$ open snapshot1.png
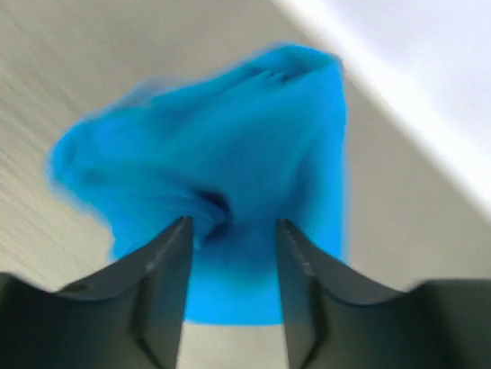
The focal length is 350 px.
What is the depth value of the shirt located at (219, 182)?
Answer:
approximately 146 millimetres
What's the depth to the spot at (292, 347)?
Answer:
approximately 99 millimetres
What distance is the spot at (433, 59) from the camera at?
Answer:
approximately 382 millimetres
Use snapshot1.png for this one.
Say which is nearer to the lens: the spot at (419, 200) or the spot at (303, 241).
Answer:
the spot at (303, 241)
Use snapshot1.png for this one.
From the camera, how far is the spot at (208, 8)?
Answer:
approximately 395 millimetres
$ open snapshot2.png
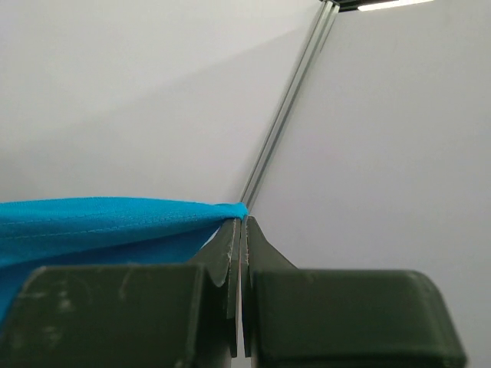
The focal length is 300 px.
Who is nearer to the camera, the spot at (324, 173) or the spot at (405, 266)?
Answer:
the spot at (405, 266)
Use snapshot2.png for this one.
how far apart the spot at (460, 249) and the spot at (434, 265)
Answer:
approximately 36 millimetres
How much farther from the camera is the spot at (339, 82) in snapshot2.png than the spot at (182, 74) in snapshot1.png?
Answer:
235 millimetres
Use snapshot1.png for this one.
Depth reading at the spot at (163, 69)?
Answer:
approximately 385 millimetres
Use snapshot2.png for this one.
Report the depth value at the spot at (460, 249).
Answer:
approximately 378 millimetres
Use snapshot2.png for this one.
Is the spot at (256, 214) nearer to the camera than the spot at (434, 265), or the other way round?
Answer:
the spot at (434, 265)
